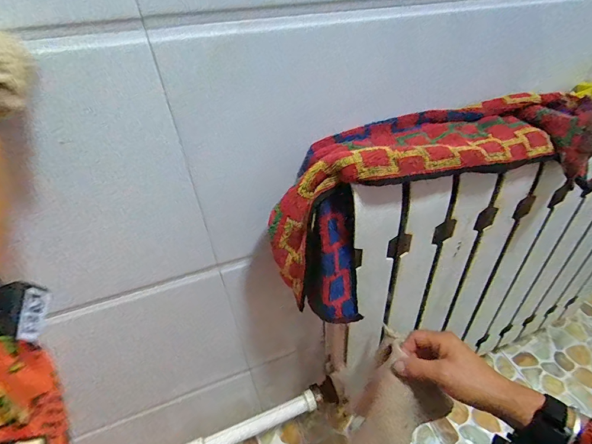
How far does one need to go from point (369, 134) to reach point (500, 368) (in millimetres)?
872

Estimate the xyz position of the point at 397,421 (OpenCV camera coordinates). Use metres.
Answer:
(0.132, 0.257, 0.448)

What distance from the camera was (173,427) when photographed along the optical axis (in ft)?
2.715

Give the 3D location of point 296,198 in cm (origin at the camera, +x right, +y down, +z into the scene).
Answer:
(0.2, -2.6, 39.3)

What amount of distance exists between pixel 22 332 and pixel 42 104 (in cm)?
18.4

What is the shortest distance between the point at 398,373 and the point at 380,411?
0.207 feet

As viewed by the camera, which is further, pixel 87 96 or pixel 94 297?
pixel 94 297

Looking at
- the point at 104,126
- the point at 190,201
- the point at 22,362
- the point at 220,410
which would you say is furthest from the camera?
the point at 220,410

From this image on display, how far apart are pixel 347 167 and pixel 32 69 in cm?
27.2

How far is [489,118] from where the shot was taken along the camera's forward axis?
1.418ft

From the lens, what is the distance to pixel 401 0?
1.218 ft

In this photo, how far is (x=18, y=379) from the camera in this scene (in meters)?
0.220

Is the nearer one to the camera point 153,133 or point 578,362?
point 153,133

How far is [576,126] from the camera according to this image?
399 mm

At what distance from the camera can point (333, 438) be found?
82.6 cm

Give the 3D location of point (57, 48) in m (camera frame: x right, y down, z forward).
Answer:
(-0.186, -0.137, 0.300)

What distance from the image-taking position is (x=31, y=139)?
0.335m

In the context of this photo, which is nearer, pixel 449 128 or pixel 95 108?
pixel 95 108

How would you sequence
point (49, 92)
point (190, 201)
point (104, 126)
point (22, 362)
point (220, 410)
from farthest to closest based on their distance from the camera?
point (220, 410) → point (190, 201) → point (104, 126) → point (49, 92) → point (22, 362)

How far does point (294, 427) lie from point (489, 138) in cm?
77.9

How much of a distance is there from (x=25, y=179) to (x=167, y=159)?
121 mm

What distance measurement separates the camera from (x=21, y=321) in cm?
28.4

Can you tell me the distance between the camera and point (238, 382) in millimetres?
889
